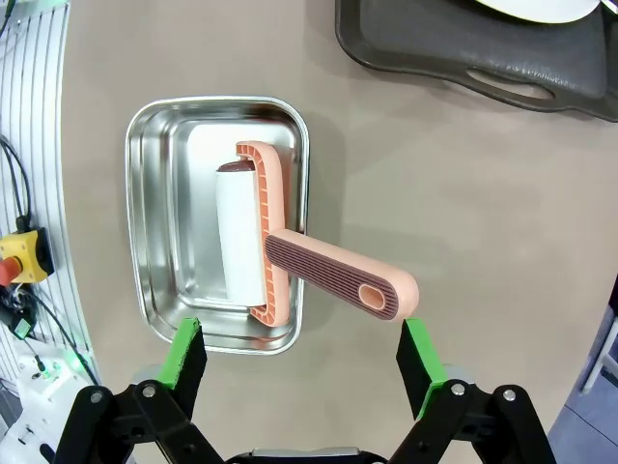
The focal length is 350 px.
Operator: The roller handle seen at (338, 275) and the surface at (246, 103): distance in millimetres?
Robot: Approx. 124 mm
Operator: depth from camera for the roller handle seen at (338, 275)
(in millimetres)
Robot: Approx. 177 mm
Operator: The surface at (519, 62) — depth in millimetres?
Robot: Approx. 232 mm
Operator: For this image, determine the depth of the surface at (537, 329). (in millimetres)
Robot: Approx. 306 mm
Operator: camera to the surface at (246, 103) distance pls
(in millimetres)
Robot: Approx. 211 mm
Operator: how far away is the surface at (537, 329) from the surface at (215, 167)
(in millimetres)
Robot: Approx. 351 mm
